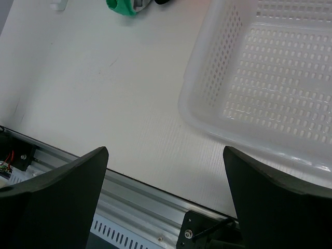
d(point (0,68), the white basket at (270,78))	0.762 m.
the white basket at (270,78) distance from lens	0.346 m.
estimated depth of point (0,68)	0.631 m.
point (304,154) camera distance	0.231 m.
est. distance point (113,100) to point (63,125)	0.150 m.
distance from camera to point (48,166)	0.484 m.
